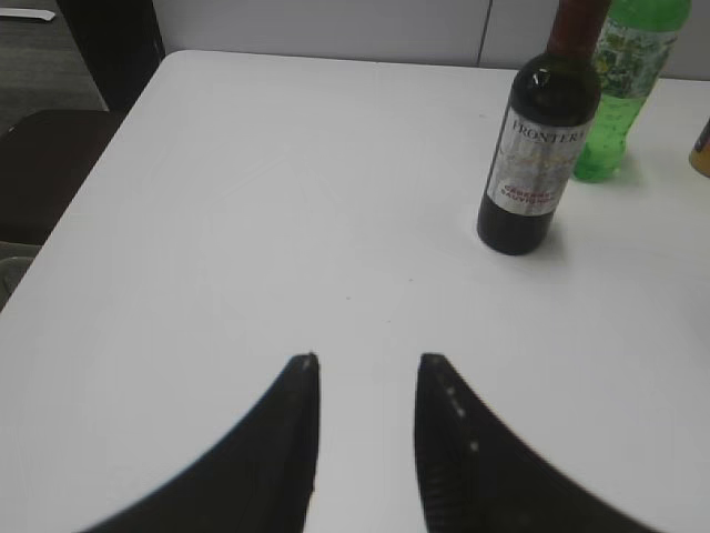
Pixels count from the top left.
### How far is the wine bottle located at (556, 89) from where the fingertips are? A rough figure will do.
Measured from the fingertips, the wine bottle located at (556, 89) is 29cm away.

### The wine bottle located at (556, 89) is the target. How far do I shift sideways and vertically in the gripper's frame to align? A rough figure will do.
To line the gripper up with the wine bottle located at (556, 89) in its own frame, it should move 12cm right and 5cm up.

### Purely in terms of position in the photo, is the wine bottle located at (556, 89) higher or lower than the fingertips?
In the photo, the wine bottle located at (556, 89) appears higher than the fingertips.

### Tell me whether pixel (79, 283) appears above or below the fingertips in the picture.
Pixel (79, 283) appears above the fingertips in the picture.

